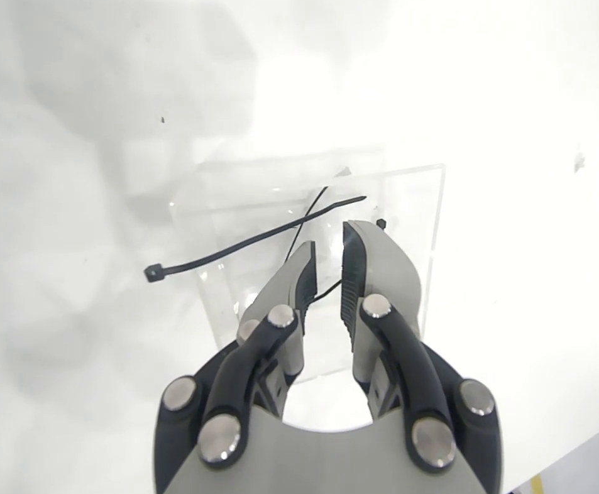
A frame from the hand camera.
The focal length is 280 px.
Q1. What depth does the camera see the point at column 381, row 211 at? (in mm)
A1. 147

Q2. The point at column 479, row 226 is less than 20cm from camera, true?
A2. Yep

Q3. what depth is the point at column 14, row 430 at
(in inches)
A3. 6.6

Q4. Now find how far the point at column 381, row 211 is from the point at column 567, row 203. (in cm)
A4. 13.8

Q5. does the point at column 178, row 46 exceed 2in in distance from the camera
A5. Yep

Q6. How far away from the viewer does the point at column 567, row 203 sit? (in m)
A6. 0.169

